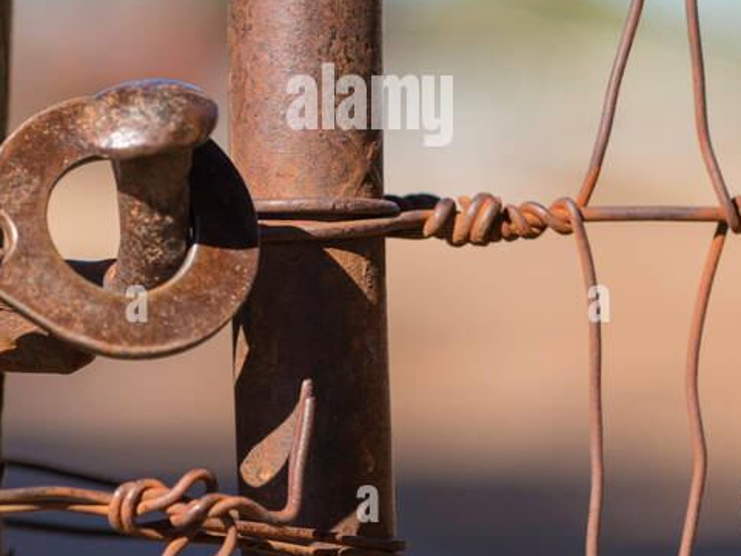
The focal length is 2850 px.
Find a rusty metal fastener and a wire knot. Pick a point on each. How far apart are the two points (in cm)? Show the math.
Rusty metal fastener: pixel (100, 296), depth ≈ 61.9 cm
Wire knot: pixel (493, 219), depth ≈ 66.6 cm
Difference in the image plane ≈ 8.9 cm
Depth difference = 66.6 − 61.9 = 4.7 cm
Straight-line distance = √(difference in the image plane² + depth difference²) = √(8.9² + 4.7²) = 10.1 cm
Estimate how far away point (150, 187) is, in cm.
61.8
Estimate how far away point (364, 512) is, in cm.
67.0
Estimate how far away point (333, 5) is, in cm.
66.5
